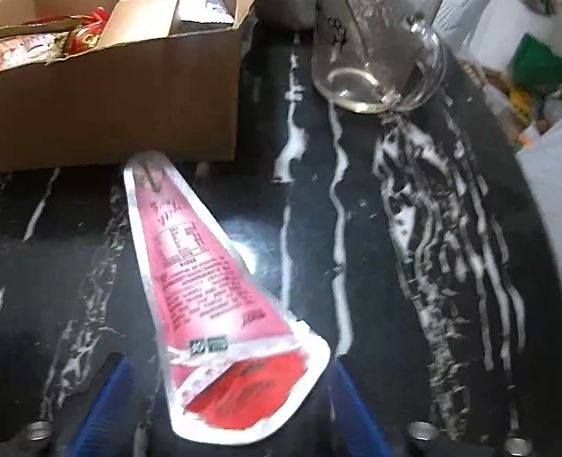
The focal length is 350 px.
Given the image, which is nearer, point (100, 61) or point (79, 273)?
point (100, 61)

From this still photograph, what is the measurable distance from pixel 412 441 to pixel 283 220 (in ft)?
0.450

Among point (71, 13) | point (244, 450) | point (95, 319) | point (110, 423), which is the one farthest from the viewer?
point (71, 13)

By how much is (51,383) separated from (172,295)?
7.5 centimetres

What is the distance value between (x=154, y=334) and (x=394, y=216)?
0.147 meters

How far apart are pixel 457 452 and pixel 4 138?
0.262m

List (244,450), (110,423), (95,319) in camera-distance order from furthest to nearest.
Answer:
1. (95,319)
2. (244,450)
3. (110,423)

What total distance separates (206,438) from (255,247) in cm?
9.6

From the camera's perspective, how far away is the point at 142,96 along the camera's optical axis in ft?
0.522

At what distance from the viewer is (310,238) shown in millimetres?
187

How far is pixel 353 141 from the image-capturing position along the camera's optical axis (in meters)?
0.235

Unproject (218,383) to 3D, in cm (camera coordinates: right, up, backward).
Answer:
(-2.5, -6.5, -13.6)

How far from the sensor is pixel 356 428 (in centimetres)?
8.4

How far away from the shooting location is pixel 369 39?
0.645 feet

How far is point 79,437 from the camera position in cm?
6.2

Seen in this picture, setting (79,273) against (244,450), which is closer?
(244,450)

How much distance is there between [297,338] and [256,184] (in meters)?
0.093

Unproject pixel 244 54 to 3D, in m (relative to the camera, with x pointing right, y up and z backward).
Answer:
(-0.027, 0.156, -0.287)

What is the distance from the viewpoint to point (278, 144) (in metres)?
0.224

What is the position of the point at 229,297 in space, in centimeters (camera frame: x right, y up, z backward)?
(-2.3, -3.1, -15.6)

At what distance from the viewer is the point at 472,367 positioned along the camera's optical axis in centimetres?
15.8

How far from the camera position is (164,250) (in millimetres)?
167

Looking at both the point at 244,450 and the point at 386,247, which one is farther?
the point at 386,247
